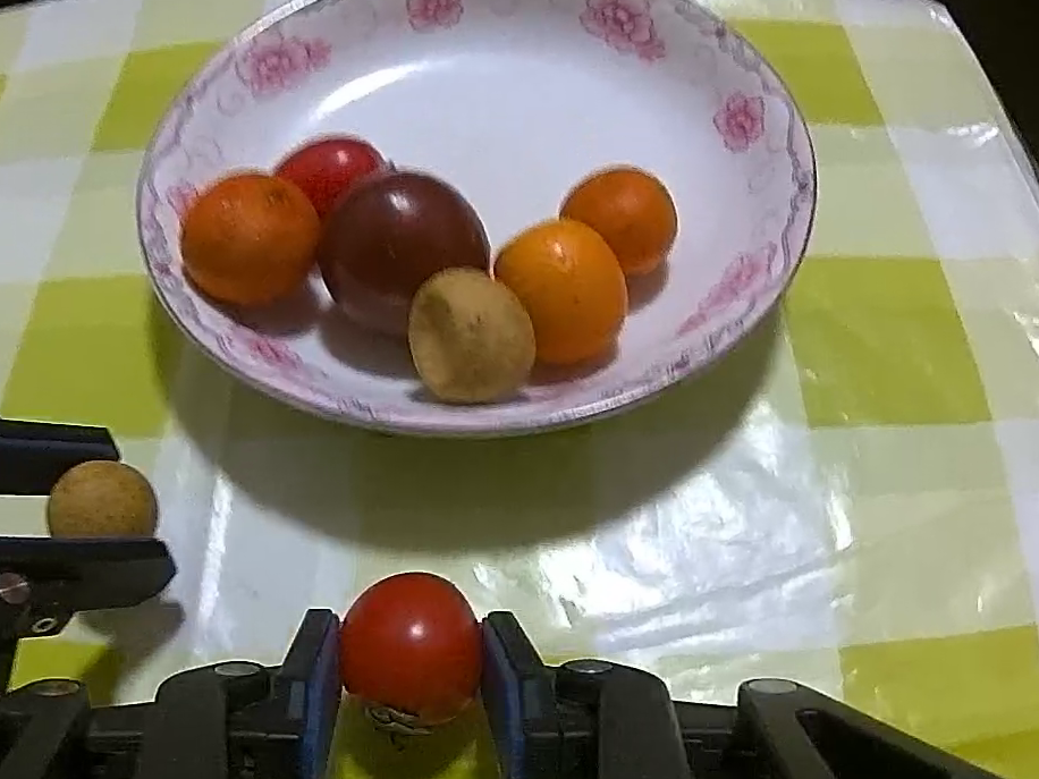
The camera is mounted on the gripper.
From the tan longan at x=472, y=333, in which camera directions and by how much does the dark plum at x=402, y=247 lie? Left/right, up/down, forward/back please.
Answer:
Left: 1.5 cm, up: 2.2 cm, forward: 1.7 cm
With the red fruit at x=334, y=168 as the fixed target, is the tan longan moved down or up in the image?
Answer:
Up
In this photo, which way must the tan longan travel vertically to reach the small red tomato at x=411, y=646: up or down?
Answer:
Down
